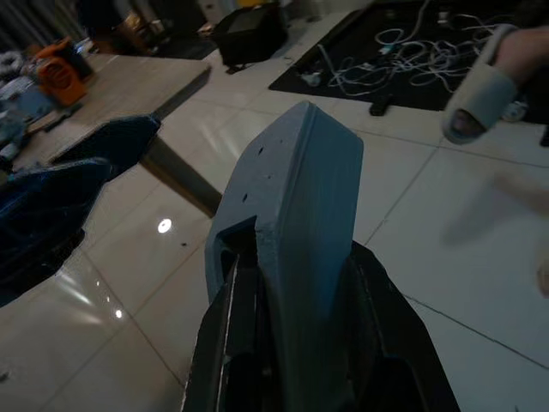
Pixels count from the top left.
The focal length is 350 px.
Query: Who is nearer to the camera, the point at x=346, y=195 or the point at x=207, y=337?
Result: the point at x=207, y=337
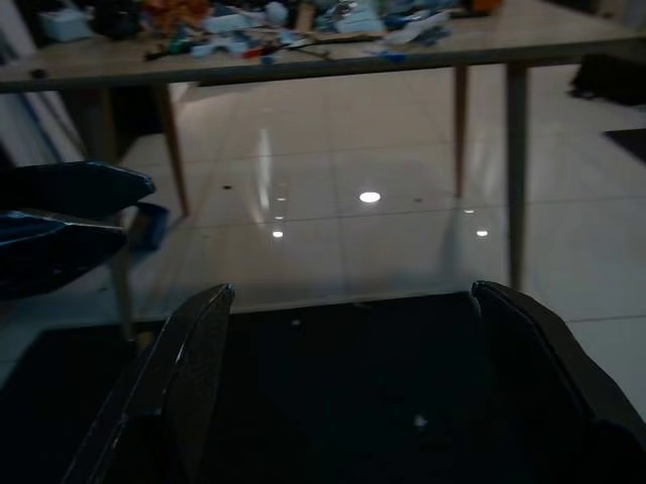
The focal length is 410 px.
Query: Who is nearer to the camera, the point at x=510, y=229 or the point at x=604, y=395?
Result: the point at x=604, y=395
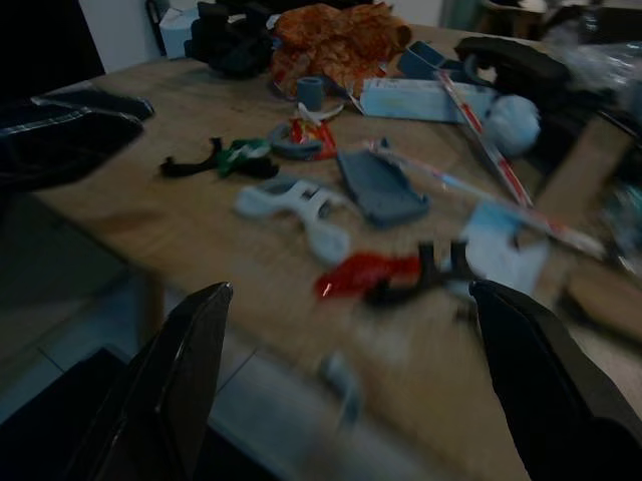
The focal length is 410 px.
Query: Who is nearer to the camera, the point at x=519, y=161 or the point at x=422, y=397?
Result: the point at x=422, y=397
